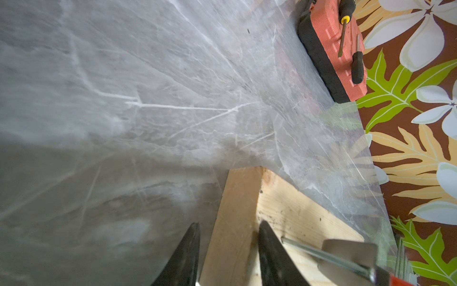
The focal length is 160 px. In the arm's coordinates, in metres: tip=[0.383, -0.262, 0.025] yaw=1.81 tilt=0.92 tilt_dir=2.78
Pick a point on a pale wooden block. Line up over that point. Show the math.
Pale wooden block: at (259, 197)
Spot straight below the gripper: (203, 222)
Offset right in the picture: about 0.018 m
Offset up in the picture: about 0.018 m
Picture right, in the arm's axes = (cos(yaw), sin(yaw)) = (cos(1.81), sin(1.81)) = (-0.237, 0.972)
Picture up, in the arm's axes = (-sin(yaw), cos(yaw)) = (-0.972, -0.237)
Move = offset right * picture right + offset up * picture up = 0.018 * (-0.237, 0.972) + 0.018 * (-0.972, -0.237) = (-0.022, 0.013) m
New position = tip + move = (0.383, -0.262) + (-0.022, 0.013) = (0.361, -0.249) m
Distance to move = sqrt((-0.022)^2 + 0.013^2) = 0.026 m
Lined up before moving (within 0.02 m)? 0.026 >= 0.02, so no
